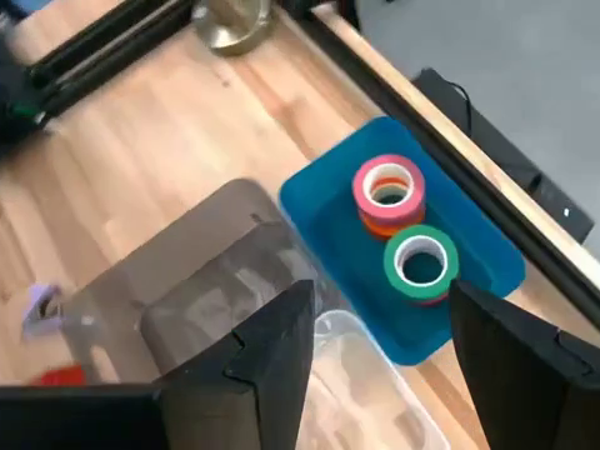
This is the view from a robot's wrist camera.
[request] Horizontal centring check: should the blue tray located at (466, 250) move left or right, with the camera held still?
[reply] left
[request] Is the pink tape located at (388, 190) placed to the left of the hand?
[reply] nope
